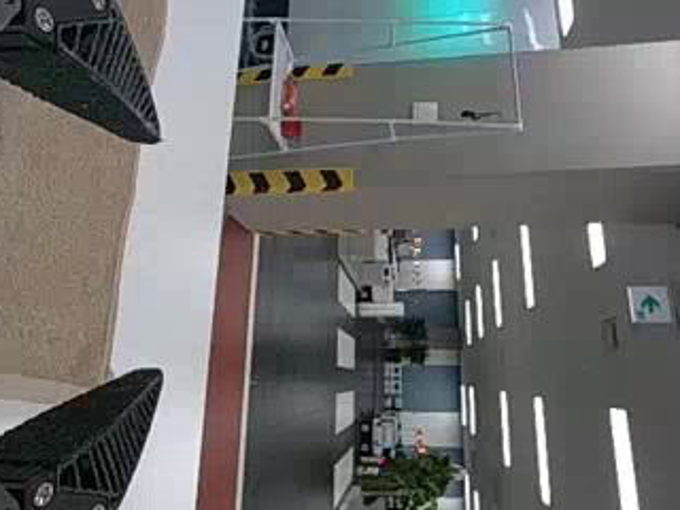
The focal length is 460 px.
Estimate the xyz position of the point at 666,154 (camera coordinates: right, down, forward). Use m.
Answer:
(1.489, -0.461, 2.076)

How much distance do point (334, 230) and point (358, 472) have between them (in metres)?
6.45

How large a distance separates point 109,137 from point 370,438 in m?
9.37

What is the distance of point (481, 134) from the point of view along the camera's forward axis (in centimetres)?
224.6

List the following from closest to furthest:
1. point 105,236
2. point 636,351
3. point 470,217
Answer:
point 105,236 → point 470,217 → point 636,351

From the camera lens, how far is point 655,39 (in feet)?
9.68

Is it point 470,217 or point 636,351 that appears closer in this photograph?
point 470,217

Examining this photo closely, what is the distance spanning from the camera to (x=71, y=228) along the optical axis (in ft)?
1.21

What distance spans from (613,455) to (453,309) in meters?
9.87

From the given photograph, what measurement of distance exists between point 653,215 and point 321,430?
13.422 ft

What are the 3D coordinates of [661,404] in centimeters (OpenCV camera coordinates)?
(210.6, 98.1, 298.2)

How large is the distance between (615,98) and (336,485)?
18.866 feet

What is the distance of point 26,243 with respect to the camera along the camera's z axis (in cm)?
32.3

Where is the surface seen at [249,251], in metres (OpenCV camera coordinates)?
(-0.615, -0.022, 3.151)

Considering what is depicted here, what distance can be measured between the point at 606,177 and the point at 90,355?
7.822 feet

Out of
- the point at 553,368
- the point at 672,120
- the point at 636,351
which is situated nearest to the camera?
the point at 672,120

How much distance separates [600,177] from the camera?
2.19 m

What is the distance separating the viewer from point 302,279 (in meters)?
4.63

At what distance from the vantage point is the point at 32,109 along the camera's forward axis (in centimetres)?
32.7

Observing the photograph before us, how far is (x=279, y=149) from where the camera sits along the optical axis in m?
2.35

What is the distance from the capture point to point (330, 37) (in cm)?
251.7

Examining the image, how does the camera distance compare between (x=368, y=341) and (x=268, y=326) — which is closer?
(x=268, y=326)

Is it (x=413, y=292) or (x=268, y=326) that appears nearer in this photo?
(x=268, y=326)
